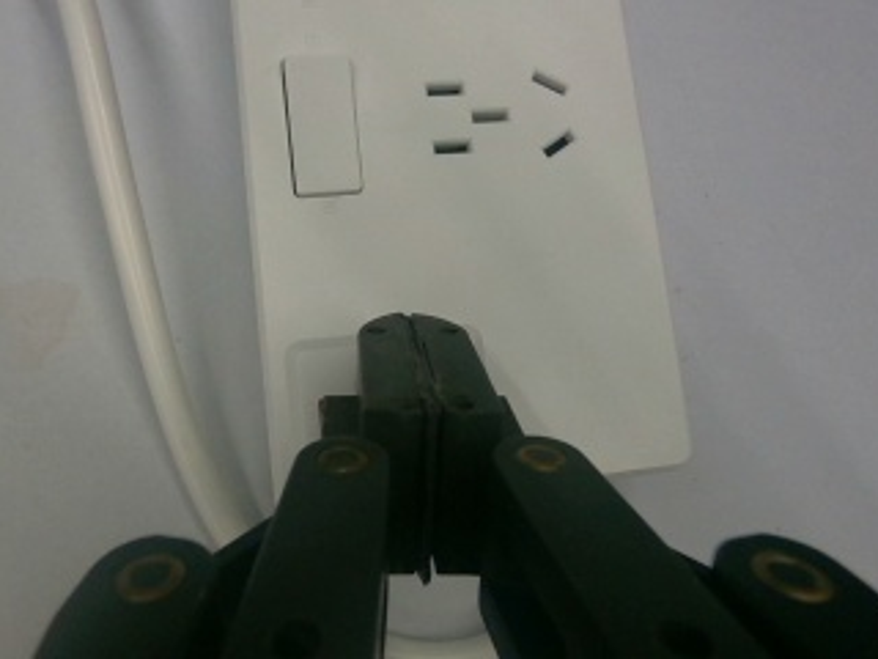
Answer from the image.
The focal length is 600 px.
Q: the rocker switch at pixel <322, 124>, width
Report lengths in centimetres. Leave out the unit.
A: 1.3
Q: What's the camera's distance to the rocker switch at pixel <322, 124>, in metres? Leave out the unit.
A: 0.120
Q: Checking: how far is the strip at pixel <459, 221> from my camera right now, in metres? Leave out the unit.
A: 0.120
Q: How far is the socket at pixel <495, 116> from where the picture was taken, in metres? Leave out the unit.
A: 0.123
